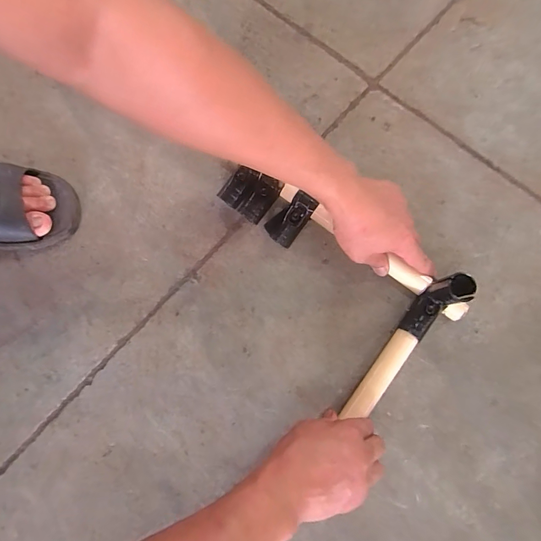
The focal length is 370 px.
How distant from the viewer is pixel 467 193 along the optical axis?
0.517 metres

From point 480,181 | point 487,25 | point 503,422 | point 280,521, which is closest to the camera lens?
point 280,521

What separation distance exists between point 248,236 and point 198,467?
296 mm

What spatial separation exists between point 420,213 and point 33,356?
0.550 metres

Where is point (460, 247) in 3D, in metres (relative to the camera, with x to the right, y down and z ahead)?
(0.262, -0.031, 0.509)

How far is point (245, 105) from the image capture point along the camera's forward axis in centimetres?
28.4

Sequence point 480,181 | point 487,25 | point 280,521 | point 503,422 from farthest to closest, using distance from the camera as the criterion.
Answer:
point 487,25 > point 480,181 > point 503,422 > point 280,521

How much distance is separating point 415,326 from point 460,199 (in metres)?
0.200

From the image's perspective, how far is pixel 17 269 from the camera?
0.499 meters

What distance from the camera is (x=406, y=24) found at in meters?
0.567

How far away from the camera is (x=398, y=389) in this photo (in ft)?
1.541

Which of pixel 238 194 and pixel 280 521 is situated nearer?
pixel 280 521

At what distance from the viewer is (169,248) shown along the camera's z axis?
0.500 meters

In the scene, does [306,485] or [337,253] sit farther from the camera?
[337,253]

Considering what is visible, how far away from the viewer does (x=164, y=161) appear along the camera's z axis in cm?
52.1

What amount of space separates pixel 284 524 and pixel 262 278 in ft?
0.891

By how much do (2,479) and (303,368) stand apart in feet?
1.276

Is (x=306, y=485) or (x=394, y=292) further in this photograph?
(x=394, y=292)

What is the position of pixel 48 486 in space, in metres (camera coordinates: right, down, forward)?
(-0.266, 0.258, 0.441)

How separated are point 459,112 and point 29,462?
2.435 ft

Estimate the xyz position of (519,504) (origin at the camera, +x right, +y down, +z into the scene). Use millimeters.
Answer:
(308, 289, 455)

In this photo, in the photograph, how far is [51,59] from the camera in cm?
23.5

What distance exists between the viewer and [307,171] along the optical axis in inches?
13.25
